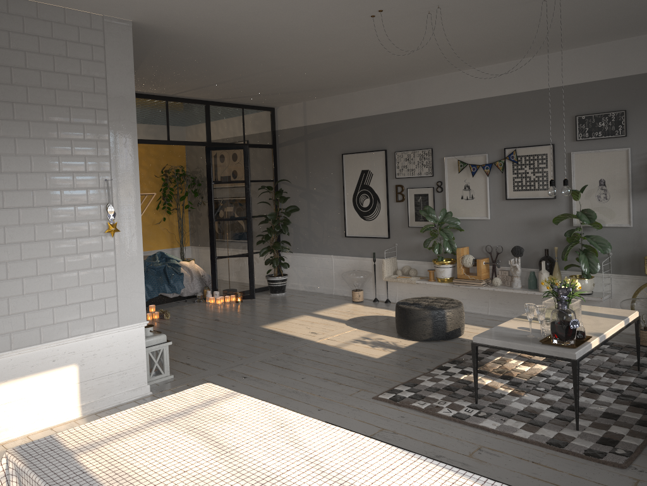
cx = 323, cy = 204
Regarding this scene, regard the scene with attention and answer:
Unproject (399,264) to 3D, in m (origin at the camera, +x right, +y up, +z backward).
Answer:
(1.05, -0.82, -7.71)

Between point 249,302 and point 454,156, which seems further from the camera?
point 249,302

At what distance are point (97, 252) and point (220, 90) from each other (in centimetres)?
388

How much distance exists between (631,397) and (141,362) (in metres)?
3.72

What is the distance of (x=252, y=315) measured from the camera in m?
7.31

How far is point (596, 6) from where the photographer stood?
4575 millimetres

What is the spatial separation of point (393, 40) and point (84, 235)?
327 cm

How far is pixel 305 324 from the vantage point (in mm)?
6669

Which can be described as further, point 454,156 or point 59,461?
point 454,156

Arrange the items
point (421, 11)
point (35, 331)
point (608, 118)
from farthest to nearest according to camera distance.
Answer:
point (608, 118)
point (421, 11)
point (35, 331)

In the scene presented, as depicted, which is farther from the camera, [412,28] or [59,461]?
[412,28]

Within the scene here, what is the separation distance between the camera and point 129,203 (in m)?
4.41

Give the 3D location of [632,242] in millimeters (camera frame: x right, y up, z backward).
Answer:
(3156, -380, -5705)

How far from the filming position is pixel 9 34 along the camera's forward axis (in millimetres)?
3798

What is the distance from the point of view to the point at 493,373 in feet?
15.2

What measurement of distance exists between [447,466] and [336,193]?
6911mm

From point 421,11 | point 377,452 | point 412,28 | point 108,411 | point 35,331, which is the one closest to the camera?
point 377,452

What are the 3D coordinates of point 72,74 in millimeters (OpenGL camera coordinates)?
(-1842, 957, -4111)

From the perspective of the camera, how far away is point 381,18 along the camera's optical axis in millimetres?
4639

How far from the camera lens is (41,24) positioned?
395cm

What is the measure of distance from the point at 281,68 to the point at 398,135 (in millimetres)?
2056

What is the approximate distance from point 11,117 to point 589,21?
188 inches

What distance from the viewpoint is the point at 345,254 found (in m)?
8.38
